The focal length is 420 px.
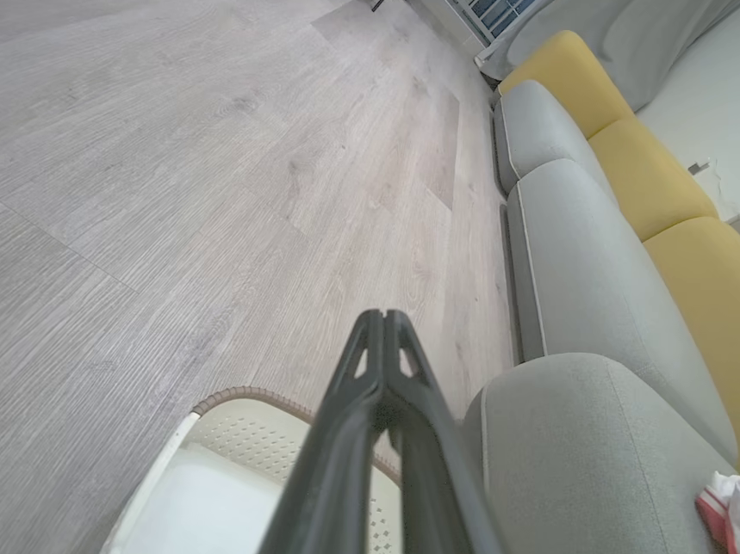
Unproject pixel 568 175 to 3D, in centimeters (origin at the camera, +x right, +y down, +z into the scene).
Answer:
(74.0, -38.3, 152.6)

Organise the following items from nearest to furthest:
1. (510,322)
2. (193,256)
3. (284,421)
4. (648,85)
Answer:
(284,421) < (193,256) < (510,322) < (648,85)

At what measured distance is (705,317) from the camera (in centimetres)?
135.1

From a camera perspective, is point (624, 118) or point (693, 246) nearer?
point (693, 246)

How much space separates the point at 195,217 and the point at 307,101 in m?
0.577

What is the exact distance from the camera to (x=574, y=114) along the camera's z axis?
100.19 inches

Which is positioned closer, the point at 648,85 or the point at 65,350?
the point at 65,350

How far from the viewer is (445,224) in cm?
129.1

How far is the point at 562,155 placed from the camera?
66.33 inches

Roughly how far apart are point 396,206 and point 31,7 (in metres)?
0.807

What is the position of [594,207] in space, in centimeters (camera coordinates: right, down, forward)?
(73.4, -22.8, 133.3)

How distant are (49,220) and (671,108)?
11.059 feet

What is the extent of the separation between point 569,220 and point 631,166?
1147mm

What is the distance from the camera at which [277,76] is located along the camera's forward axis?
106.0 cm

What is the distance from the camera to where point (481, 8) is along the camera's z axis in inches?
126.18

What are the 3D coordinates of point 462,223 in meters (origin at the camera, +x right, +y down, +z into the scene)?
(0.307, -0.182, 1.397)

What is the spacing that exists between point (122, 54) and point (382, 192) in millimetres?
627

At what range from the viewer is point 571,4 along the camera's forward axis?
2843 mm

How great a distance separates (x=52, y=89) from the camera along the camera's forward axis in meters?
0.611

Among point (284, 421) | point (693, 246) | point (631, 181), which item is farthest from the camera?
point (631, 181)

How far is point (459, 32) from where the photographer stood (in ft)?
10.481

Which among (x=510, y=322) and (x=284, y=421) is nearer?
(x=284, y=421)

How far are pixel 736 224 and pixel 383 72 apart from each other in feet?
5.637
